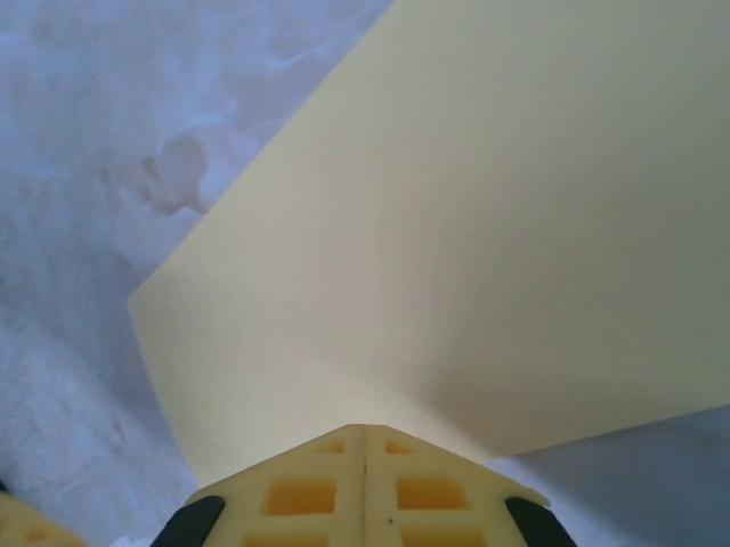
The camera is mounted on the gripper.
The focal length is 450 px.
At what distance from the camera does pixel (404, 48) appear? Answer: 94 millimeters.
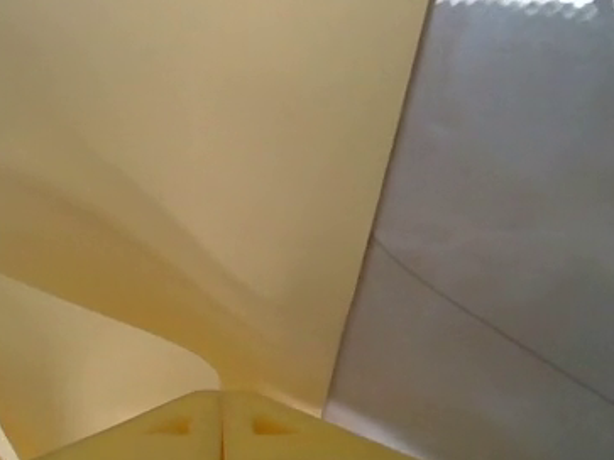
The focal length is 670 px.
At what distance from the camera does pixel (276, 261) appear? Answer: 99 millimeters.
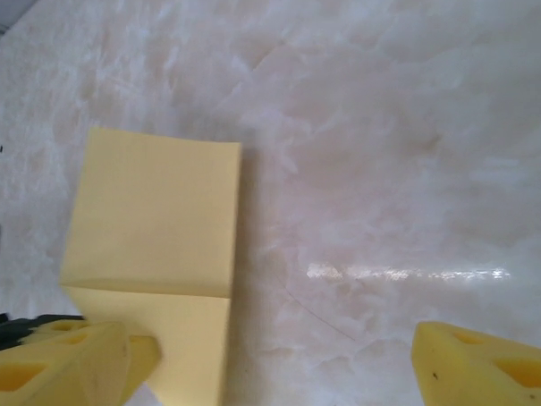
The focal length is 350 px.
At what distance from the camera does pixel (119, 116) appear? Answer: 362 millimeters.
